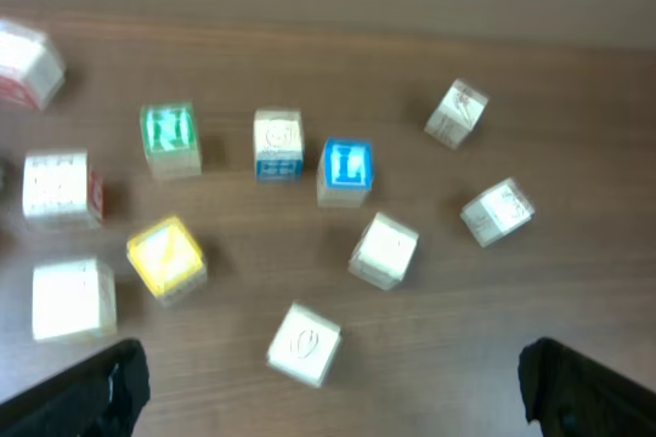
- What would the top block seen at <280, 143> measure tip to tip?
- about 1.8 inches
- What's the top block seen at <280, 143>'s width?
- about 1.2 inches
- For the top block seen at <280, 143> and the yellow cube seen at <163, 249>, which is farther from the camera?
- the top block
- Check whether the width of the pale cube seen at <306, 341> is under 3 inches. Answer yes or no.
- yes
